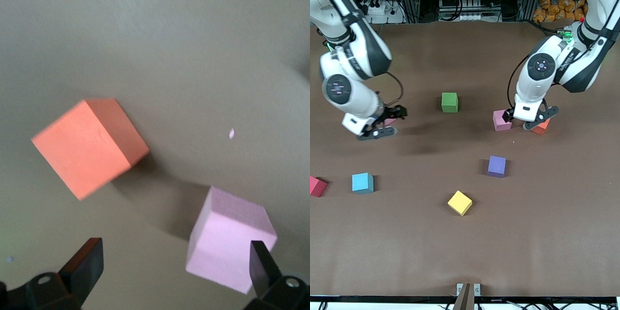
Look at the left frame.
(1) Does the hand have to go higher or lower in its camera image to point at the orange cube at (87, 155)?
Solution: up
(2) Is it a move to the right to line the TCP up with the orange cube at (87, 155)?
Solution: no
(3) How far ahead of your fingertips is the orange cube at (87, 155), counting only the way the gripper faces (m)?
Solution: 0.038m
